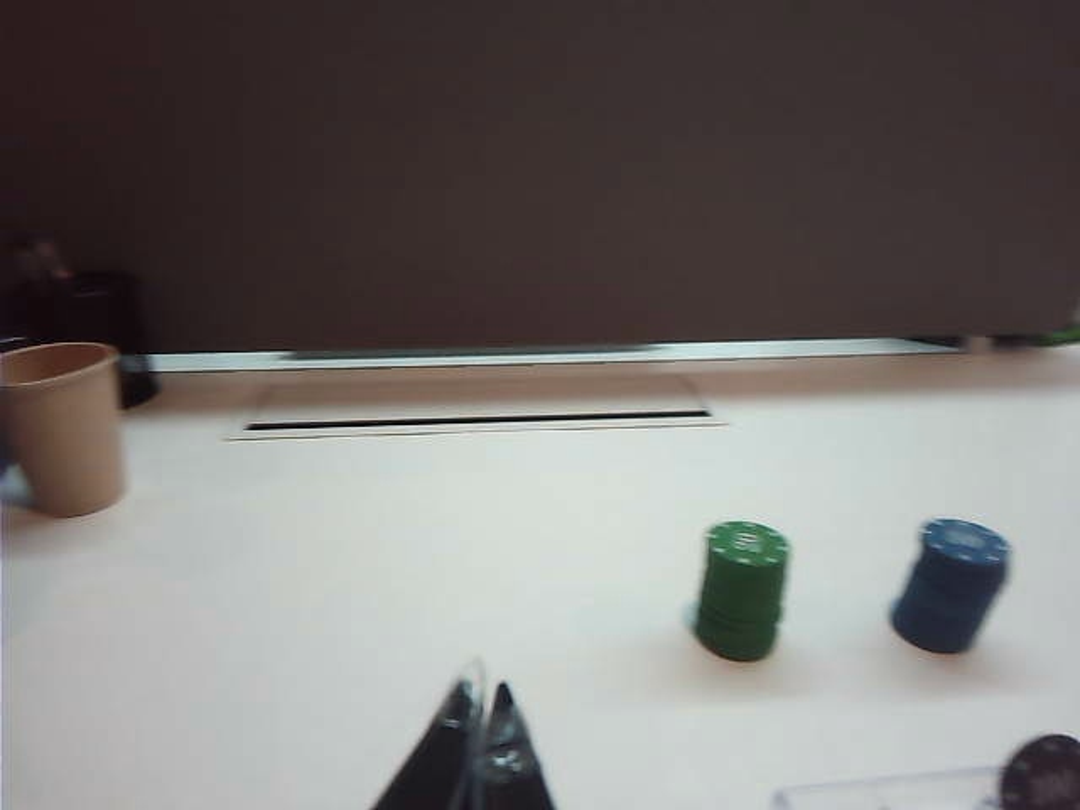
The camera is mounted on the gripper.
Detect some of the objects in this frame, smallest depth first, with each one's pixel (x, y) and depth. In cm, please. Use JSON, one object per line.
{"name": "blue poker chip stack", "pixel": [961, 567], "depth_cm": 34.5}
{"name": "green poker chip stack", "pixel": [739, 604], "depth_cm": 34.8}
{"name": "brown paper cup", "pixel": [59, 407], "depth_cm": 43.8}

